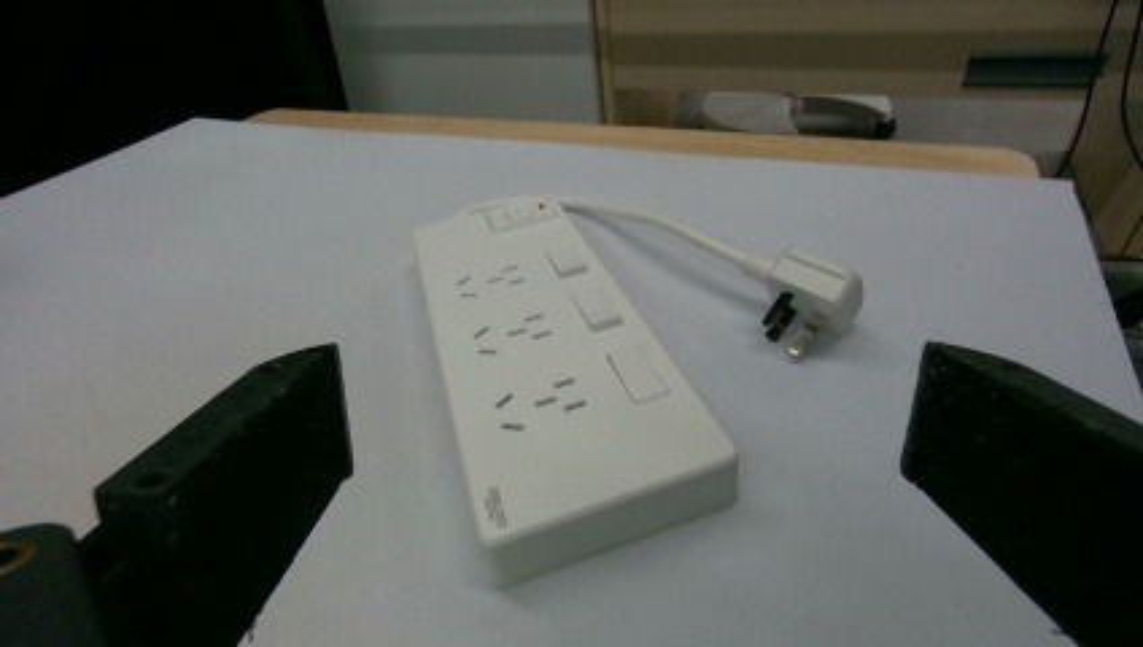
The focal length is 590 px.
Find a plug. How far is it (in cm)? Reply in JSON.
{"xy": [815, 287], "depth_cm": 23.8}
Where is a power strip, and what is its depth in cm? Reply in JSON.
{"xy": [602, 456], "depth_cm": 19.1}
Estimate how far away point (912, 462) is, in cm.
9.2
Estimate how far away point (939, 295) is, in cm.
27.1
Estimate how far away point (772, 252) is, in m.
0.314
